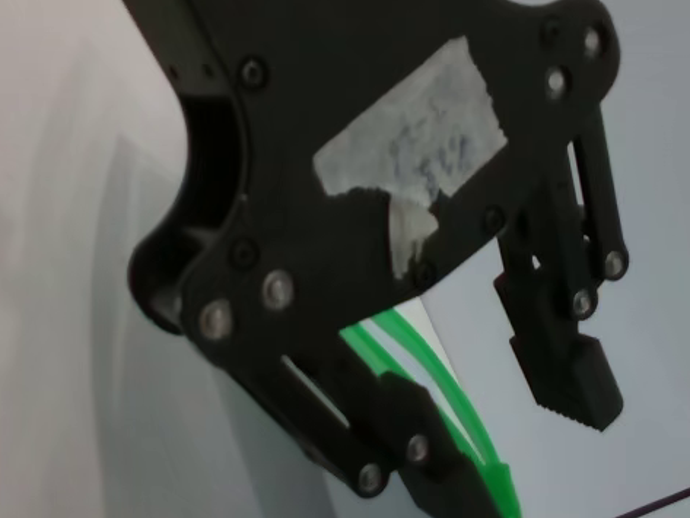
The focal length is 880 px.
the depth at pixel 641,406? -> About 0.433 m.
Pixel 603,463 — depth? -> About 0.443 m.
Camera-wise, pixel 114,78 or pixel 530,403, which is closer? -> Pixel 114,78.
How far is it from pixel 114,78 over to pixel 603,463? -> About 0.297 m.
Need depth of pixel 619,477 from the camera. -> About 0.438 m.
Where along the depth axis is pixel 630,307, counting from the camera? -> About 0.437 m.
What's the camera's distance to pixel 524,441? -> About 0.466 m.
